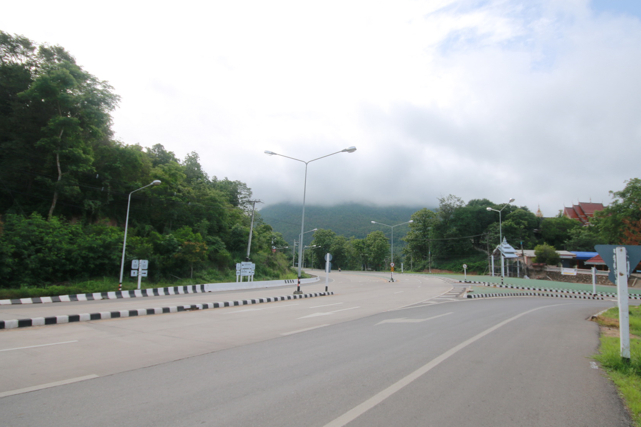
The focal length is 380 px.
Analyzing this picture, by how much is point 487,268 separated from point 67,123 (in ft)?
192

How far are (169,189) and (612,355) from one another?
36.9m

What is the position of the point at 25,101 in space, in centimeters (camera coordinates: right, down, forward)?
(-2194, -832, 2922)

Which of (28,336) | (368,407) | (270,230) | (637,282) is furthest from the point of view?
(270,230)

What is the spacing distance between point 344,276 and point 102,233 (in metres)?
40.7

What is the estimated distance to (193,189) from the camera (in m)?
43.7

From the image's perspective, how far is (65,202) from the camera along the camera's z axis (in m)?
30.5

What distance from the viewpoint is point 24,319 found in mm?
10956

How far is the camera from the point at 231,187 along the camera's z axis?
56.9 metres

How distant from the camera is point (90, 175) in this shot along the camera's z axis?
31.5 metres

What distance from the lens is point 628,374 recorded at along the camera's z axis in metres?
5.92

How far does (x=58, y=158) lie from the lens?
93.6 feet

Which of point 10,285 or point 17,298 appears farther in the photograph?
point 10,285

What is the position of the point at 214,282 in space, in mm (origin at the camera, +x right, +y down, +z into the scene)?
(-10012, 6558, 36637)

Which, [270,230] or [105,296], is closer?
[105,296]

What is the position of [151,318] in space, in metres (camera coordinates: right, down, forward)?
(-5.61, 3.52, 12.92)

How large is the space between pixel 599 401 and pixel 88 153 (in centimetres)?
3400

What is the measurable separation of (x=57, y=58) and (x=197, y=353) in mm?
34726

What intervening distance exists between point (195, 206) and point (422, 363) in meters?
38.4

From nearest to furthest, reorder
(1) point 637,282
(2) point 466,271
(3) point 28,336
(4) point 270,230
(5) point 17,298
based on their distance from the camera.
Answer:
(3) point 28,336, (5) point 17,298, (1) point 637,282, (4) point 270,230, (2) point 466,271

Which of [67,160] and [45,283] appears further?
[67,160]

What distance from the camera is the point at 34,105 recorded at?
93.7 feet

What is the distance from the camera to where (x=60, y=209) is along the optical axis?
100 feet
